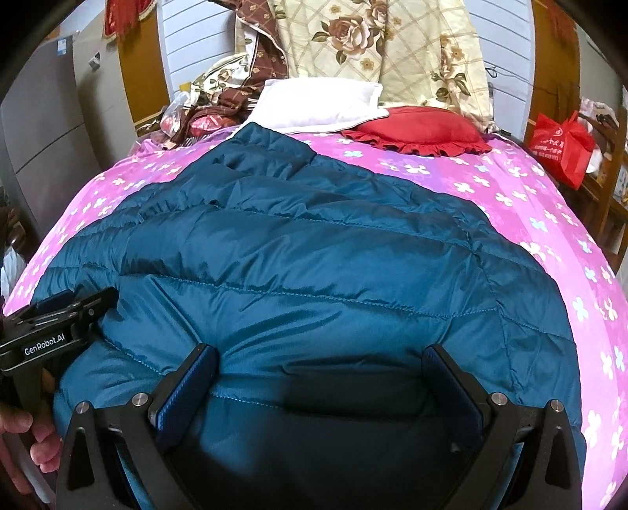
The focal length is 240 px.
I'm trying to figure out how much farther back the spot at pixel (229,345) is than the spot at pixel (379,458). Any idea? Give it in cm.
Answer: 3.6 cm
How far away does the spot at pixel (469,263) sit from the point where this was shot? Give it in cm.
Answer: 12.4 cm
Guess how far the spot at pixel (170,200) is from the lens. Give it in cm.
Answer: 15.4 cm
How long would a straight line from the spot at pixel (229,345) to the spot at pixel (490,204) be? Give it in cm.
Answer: 39.6 cm
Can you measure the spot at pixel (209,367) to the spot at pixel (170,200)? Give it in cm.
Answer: 13.1 cm
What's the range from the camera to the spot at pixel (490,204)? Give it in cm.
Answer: 29.6 cm
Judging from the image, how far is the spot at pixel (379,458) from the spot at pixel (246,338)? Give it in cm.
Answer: 7.8 cm
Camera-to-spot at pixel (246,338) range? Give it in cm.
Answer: 10.7 cm
